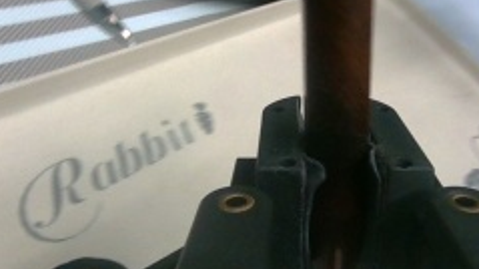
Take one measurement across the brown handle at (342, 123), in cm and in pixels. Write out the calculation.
Actual size ≈ 1.2 cm
Edge pixels: (305, 123), (369, 123)
Apparent size = 369 - 305 = 64 px
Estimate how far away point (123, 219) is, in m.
0.180
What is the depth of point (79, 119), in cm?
19.7
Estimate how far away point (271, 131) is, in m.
0.093
